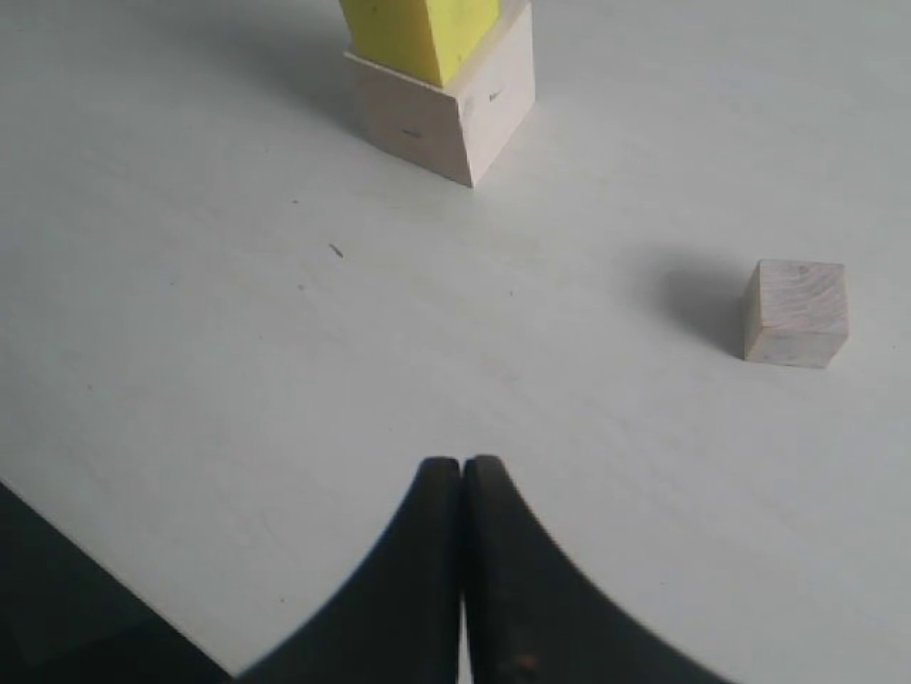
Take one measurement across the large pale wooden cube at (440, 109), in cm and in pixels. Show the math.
True size ≈ 11.3 cm
Edge pixels: (368, 133), (534, 78)
Apparent size = √((534 - 368)² + (133 - 78)²) = 175 px
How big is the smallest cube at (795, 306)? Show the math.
True size ≈ 5.3 cm
Edge pixels: (795, 261), (795, 365)
Apparent size = 365 - 261 = 104 px
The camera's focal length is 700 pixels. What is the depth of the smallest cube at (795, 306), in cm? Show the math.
Depth = focal length × true size / apparent size = 700 × 5.3 / 104 = 35.7 cm
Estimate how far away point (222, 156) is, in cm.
49.6
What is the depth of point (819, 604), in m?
0.315
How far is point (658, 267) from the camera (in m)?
0.404
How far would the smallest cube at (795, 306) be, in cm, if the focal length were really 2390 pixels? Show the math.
Depth = focal length × true size / apparent size = 2390 × 5.3 / 104 = 121.8 cm
